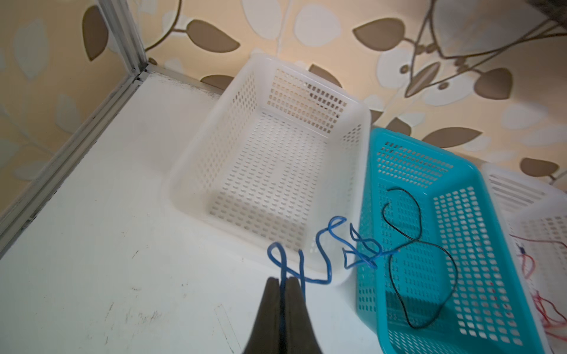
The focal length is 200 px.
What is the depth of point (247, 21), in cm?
36.4
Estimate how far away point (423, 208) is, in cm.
46.6
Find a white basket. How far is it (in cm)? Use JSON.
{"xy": [268, 171], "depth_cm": 40.5}
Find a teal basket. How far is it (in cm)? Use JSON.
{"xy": [485, 322], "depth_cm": 32.6}
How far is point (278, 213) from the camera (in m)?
0.372
